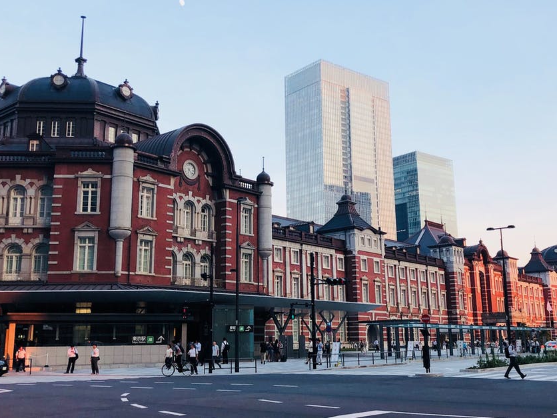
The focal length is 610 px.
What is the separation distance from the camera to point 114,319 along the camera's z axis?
39.4m

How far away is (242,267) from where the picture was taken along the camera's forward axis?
165 ft

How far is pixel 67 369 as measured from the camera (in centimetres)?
3319

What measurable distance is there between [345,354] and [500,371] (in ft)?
87.9

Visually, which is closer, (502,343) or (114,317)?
(114,317)

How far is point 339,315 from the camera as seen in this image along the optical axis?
58.7 meters

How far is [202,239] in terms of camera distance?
47968 millimetres

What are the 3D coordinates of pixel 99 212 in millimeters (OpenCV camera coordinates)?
(-12238, 231, 41934)

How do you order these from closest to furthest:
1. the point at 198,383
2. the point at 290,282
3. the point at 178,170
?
1. the point at 198,383
2. the point at 178,170
3. the point at 290,282

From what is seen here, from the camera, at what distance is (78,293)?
37.1 meters

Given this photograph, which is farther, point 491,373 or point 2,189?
point 2,189

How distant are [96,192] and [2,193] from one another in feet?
21.2

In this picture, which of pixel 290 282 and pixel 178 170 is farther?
pixel 290 282

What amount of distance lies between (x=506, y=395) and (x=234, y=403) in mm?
8258

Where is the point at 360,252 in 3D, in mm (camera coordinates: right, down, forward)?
(9376, 4941, 70052)

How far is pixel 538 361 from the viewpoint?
3965 centimetres

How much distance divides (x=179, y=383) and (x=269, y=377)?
190 inches

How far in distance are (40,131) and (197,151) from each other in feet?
41.8

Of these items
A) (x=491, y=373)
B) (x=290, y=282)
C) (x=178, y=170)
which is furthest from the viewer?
(x=290, y=282)

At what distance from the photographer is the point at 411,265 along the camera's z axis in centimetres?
7985

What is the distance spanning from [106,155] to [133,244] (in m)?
6.52

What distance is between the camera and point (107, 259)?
1622 inches

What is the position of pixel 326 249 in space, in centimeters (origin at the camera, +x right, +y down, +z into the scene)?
(521, 446, 6728)
